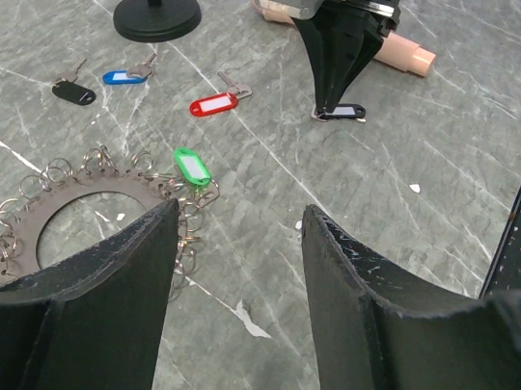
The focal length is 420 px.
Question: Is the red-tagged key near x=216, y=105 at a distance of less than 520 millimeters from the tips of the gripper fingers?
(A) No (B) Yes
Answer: B

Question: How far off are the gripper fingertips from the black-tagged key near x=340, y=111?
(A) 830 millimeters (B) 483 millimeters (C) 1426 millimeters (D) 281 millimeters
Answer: D

